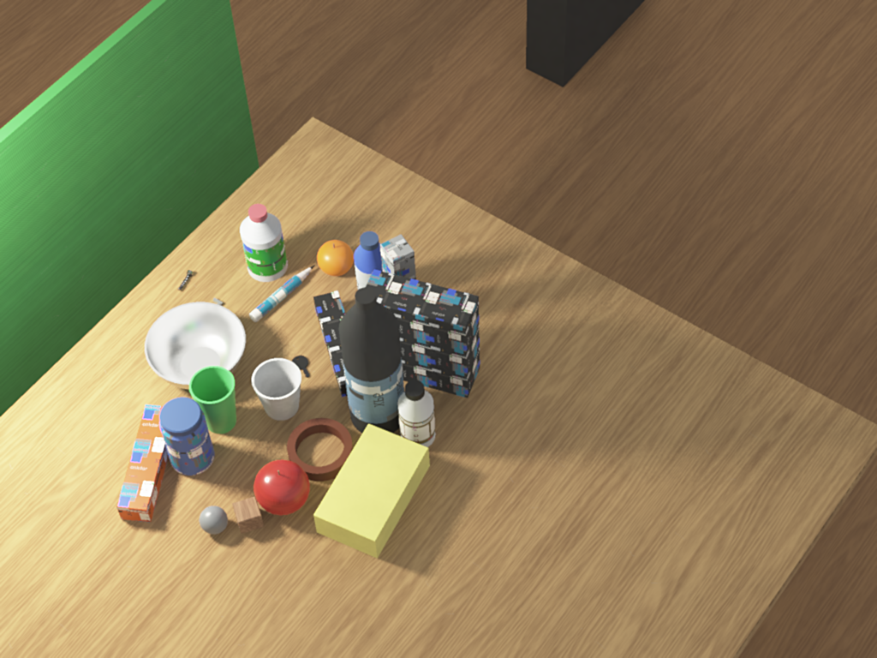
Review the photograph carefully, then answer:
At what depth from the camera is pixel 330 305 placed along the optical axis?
271.8 centimetres

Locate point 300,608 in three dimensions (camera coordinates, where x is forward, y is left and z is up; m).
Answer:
(2.441, 0.202, -0.409)

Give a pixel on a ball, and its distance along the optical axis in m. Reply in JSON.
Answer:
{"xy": [213, 520], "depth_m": 2.486}

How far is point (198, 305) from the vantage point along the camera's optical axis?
269.8 cm

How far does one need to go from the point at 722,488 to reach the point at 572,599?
0.30m

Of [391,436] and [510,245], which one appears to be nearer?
[391,436]

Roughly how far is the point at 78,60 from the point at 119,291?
1076 mm

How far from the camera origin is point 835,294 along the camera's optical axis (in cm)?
349.8

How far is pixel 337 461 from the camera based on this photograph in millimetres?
2558

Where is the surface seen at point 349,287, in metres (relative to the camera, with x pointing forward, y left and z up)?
(2.782, 0.149, 0.069)

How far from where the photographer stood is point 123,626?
2.43 meters

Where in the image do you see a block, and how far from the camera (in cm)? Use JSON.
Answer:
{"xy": [247, 515], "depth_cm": 249.4}

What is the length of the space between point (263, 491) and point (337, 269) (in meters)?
0.45

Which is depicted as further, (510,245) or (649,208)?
(649,208)

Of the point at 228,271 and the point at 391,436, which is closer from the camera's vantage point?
the point at 391,436

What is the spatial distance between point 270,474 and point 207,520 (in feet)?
0.38

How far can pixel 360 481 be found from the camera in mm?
2500

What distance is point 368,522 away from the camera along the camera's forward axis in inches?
96.84

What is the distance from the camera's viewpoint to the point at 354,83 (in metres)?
3.90
